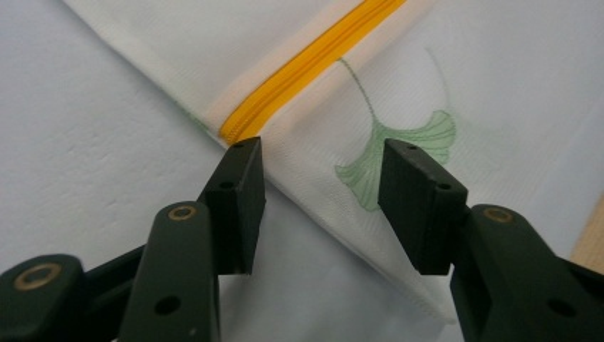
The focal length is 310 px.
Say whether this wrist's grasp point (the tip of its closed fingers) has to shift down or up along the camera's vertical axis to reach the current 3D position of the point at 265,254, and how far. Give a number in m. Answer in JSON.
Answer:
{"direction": "down", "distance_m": 0.027}

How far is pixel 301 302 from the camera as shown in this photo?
0.10 metres

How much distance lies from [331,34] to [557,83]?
103mm

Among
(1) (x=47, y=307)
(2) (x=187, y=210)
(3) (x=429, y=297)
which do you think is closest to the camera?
(1) (x=47, y=307)

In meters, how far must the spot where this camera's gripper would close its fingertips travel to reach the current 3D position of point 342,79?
0.04

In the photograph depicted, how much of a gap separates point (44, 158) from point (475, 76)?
0.18 m

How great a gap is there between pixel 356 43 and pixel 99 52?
0.11m

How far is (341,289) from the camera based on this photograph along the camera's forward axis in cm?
10.7

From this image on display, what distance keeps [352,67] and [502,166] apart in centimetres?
7.4

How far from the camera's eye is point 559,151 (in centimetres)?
12.9

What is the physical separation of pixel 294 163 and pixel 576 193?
11.5 centimetres

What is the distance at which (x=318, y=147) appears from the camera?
110 mm

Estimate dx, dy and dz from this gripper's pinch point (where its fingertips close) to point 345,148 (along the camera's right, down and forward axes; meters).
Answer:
(0.006, -0.010, 0.001)

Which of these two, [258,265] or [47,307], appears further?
[258,265]

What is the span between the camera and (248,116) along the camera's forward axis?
0.11m

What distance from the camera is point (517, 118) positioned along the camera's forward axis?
132 millimetres

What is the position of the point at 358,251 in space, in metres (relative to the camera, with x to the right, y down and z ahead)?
(0.020, 0.029, 0.111)

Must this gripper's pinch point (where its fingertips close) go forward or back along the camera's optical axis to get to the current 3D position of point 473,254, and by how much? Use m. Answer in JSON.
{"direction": "back", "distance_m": 0.045}

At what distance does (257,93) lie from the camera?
4.69 inches

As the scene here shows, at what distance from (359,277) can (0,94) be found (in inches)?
5.94

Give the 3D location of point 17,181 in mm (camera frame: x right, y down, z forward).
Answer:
(-101, 4, 109)

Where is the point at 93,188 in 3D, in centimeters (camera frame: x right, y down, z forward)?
(-7.5, 0.6, 11.0)

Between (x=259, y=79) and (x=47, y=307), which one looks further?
(x=259, y=79)

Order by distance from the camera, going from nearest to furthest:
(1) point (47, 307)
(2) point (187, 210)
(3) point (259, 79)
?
(1) point (47, 307)
(2) point (187, 210)
(3) point (259, 79)

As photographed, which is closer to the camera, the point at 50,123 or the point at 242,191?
the point at 242,191

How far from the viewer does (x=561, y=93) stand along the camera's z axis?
13.5cm

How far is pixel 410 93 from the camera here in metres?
0.13
